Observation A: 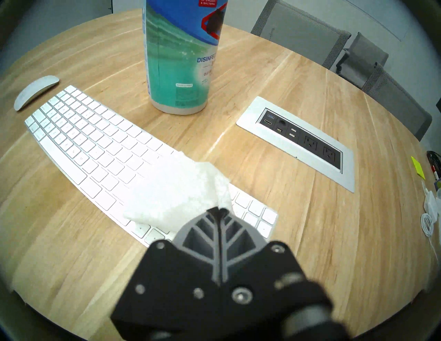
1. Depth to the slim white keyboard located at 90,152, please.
20.2 cm
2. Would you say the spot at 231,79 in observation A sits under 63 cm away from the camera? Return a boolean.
True
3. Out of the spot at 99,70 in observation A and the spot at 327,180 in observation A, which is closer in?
The spot at 327,180 in observation A
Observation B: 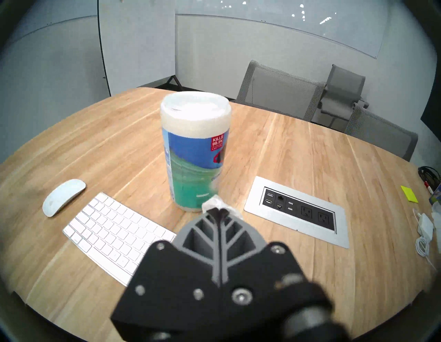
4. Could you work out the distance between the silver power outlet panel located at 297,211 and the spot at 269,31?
234.1 cm
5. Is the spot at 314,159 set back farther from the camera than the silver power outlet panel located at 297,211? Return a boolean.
True
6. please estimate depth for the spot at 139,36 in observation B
164.7 cm
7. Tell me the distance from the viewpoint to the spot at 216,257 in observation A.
7.1 cm
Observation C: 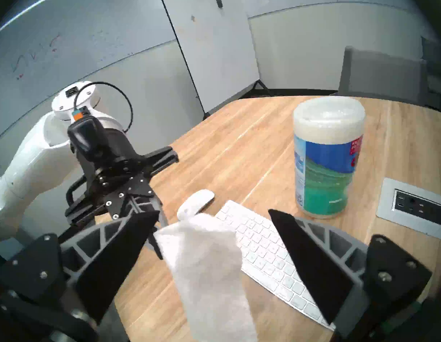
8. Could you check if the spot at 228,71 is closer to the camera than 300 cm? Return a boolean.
True
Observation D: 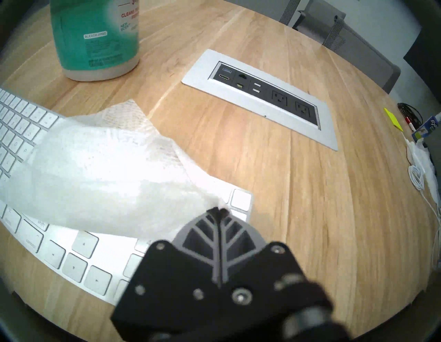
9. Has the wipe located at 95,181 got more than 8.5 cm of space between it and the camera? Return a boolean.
True
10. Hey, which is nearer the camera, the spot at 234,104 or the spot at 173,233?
The spot at 173,233
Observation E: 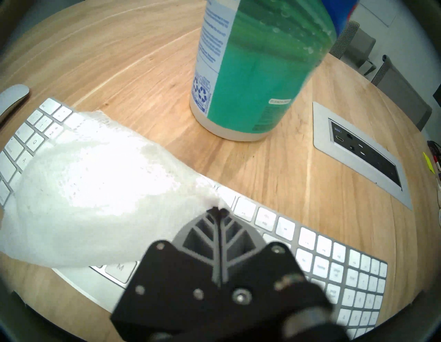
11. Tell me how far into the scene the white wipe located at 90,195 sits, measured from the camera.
11.1 cm
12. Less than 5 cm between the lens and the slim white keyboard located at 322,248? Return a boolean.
False
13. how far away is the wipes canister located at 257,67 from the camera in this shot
10.9 cm
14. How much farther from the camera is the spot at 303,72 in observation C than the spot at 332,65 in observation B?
45.8 cm
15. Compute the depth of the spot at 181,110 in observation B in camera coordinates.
21.5 cm
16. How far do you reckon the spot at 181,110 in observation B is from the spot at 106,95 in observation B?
220.5 cm
